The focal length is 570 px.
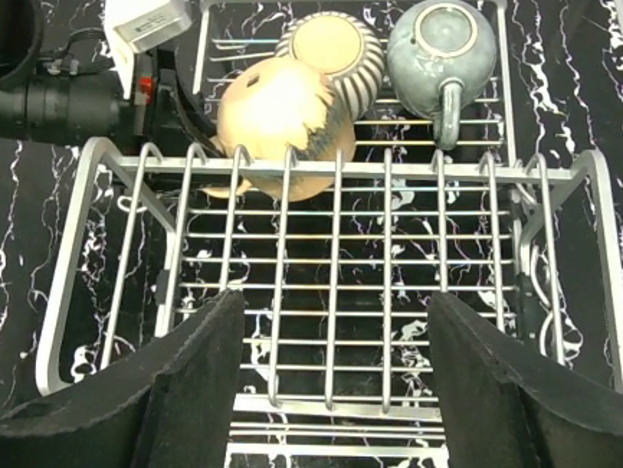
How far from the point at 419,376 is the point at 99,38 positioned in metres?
0.507

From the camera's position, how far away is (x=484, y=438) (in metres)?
0.092

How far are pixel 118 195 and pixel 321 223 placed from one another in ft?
0.703

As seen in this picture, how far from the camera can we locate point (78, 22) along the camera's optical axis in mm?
671

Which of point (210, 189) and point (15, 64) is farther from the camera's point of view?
point (210, 189)

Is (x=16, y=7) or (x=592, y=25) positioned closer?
(x=16, y=7)

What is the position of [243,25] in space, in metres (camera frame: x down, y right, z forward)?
(-0.239, -0.077, 0.650)

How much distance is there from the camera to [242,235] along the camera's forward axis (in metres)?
0.511

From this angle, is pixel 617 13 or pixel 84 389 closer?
pixel 84 389

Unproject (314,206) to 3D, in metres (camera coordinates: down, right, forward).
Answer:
(-0.027, 0.003, 0.552)

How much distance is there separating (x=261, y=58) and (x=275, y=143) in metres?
0.263

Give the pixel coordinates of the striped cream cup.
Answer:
[333,46]

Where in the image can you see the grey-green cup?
[443,39]

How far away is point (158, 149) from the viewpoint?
1.369 ft

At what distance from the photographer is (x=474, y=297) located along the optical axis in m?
0.523

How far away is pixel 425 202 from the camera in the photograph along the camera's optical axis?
56.0cm

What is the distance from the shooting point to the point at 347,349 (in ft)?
1.711

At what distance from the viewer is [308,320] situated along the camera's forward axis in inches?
20.97

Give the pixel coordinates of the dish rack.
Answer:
(335, 226)

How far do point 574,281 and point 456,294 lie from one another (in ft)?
0.372
